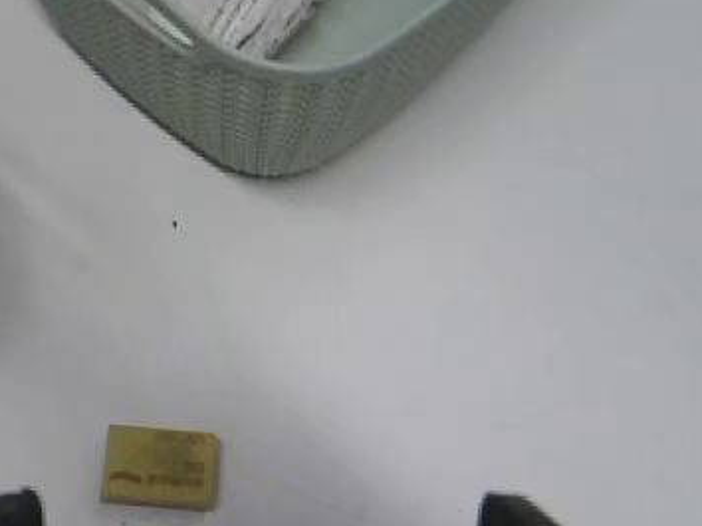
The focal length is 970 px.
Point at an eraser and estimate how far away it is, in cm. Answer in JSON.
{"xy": [161, 467], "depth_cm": 28.4}
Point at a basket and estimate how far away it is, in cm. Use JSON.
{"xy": [276, 100], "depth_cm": 25.5}
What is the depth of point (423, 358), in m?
0.31
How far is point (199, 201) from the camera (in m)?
0.33
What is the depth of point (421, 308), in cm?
31.9
